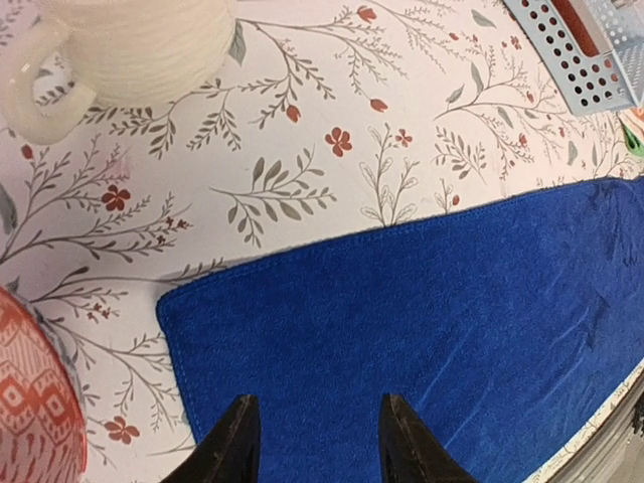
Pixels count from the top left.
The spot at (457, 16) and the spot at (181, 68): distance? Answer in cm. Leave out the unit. 23.5
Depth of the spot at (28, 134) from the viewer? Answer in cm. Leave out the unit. 10.4
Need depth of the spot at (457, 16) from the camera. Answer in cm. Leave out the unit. 23.7
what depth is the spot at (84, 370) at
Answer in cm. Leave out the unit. 14.3
